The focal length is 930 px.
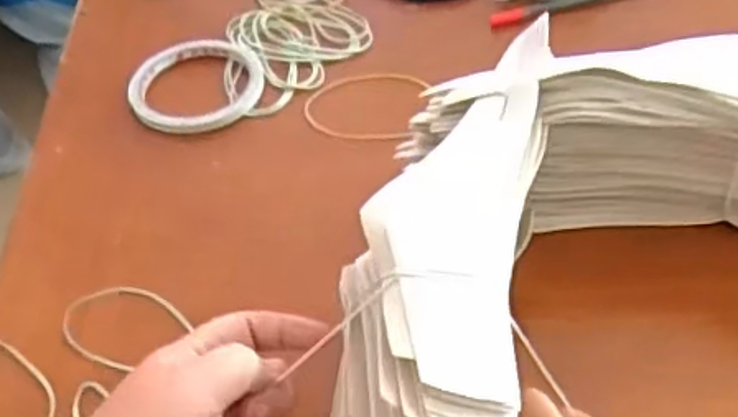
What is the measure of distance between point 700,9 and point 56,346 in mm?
489

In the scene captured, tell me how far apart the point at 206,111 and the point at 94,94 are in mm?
85

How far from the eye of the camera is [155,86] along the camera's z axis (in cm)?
64.6

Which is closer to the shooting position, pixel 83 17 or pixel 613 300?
pixel 613 300

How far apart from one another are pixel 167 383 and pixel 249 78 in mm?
311

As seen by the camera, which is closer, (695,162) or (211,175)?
(695,162)

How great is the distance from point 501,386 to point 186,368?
13.4 centimetres

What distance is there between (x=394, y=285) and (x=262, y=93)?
0.907 feet

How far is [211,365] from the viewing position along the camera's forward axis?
397 millimetres

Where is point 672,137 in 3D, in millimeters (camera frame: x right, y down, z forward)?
(161, -38, 499)

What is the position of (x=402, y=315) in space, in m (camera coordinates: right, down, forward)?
(0.014, 0.045, 0.397)

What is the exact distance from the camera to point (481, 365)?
1.312ft

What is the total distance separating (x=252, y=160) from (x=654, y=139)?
0.817 ft

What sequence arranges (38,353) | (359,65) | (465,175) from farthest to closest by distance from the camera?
(359,65) → (38,353) → (465,175)

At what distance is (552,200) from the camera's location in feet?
1.743

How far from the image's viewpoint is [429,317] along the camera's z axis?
399 mm

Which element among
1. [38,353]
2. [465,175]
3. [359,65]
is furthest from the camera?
[359,65]

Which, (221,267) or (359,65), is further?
(359,65)

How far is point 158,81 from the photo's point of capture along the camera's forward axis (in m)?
0.650

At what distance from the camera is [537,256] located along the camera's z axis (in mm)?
531

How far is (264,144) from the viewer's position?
612 mm

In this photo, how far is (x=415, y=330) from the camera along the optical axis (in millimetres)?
391

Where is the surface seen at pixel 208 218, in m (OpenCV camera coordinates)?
(-0.099, 0.006, 0.567)
